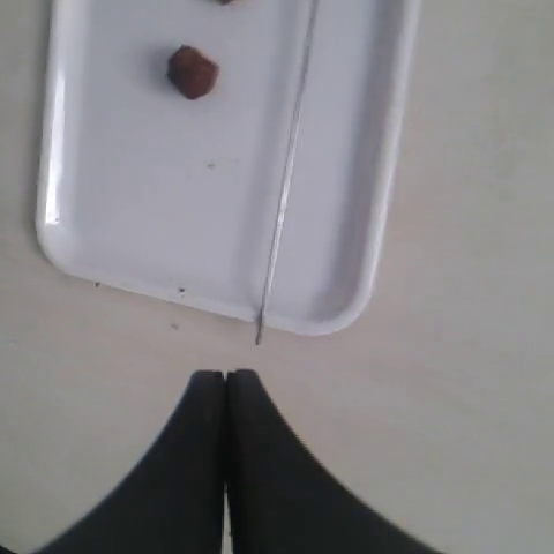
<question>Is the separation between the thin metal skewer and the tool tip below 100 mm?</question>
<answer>No</answer>
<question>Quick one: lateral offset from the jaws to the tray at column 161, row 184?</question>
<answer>Left: 31 mm</answer>
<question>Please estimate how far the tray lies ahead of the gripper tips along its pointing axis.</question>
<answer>200 mm</answer>
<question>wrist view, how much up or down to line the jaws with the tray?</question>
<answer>Up: 3 mm</answer>
